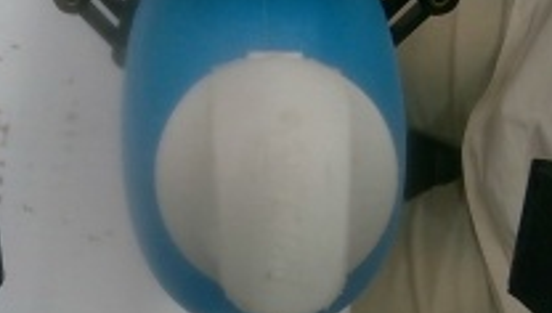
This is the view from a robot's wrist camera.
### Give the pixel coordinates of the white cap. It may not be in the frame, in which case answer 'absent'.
column 279, row 187

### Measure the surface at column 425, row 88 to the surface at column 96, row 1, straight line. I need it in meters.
roughly 0.399 m

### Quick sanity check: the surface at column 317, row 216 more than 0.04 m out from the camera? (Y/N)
Y

